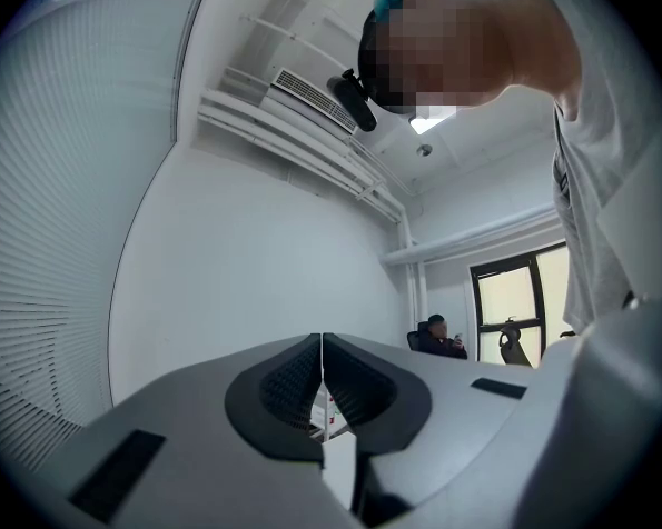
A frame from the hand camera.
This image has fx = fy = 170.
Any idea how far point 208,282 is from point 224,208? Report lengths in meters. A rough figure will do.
0.6
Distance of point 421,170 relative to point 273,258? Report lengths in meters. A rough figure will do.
2.5
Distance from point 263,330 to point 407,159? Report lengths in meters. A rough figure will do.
2.8
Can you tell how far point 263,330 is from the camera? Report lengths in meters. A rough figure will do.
1.2
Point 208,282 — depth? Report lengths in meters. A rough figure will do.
1.0
